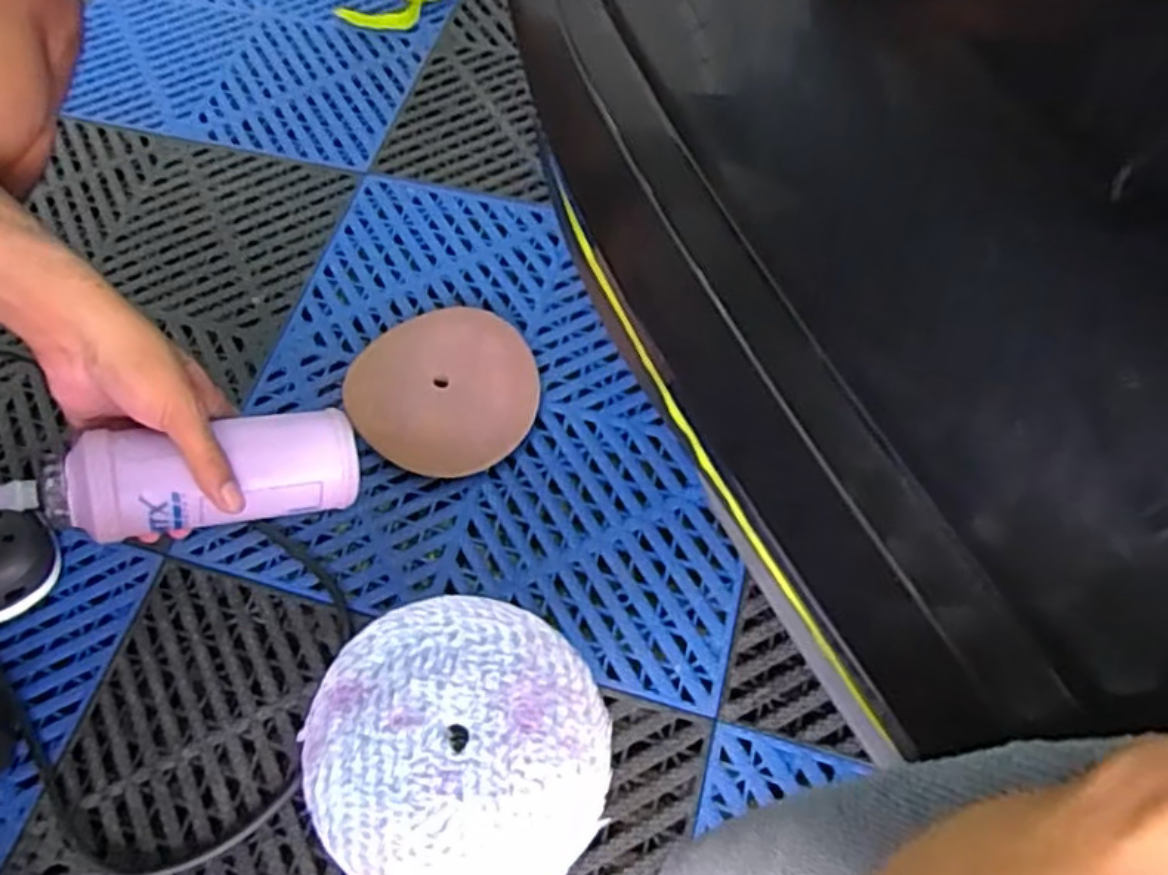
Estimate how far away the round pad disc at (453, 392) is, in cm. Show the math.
Edges: (341, 392), (541, 392)
Actual size ≈ 15.3 cm
Apparent size = 541 - 341 = 200 px
Focal length ≈ 870 px
Depth = focal length * actual size / apparent size = 870 * 15.3 / 200 = 66.6 cm
